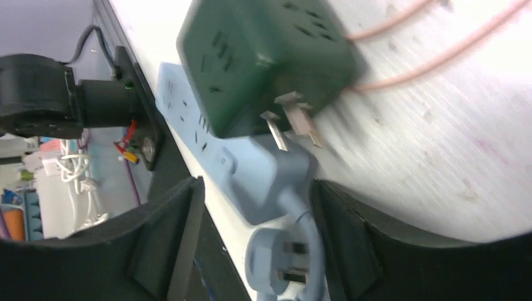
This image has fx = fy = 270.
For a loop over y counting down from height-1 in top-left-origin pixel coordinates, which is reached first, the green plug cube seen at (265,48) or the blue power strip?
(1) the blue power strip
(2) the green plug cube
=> (1)
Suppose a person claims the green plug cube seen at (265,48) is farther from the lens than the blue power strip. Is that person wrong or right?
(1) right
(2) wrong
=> (2)
